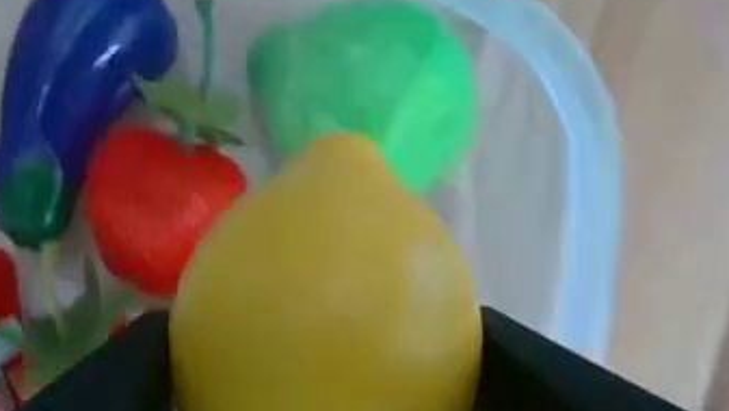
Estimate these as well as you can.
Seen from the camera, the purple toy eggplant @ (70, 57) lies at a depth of 15.5 cm.
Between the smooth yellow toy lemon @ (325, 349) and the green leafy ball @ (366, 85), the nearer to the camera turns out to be the smooth yellow toy lemon.
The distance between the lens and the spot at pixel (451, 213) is 20.1 cm.
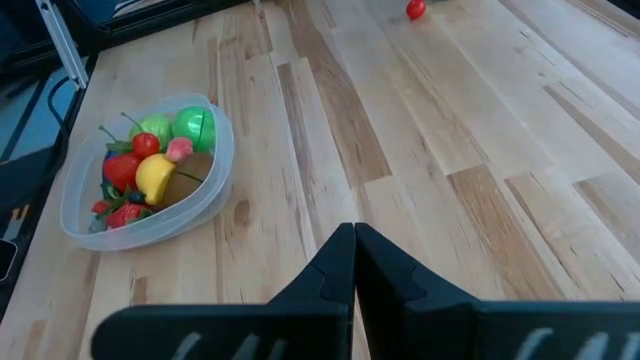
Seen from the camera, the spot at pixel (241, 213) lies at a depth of 32.5 cm.
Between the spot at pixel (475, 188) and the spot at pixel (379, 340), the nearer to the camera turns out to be the spot at pixel (379, 340).
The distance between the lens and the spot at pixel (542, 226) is 25.9 cm.
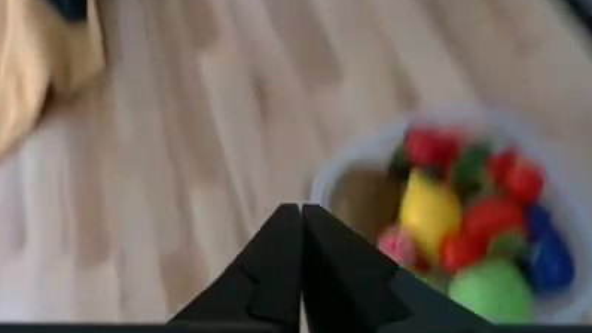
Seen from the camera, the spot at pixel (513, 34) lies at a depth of 39.9 cm.
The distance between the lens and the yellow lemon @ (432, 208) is 33.0 cm.
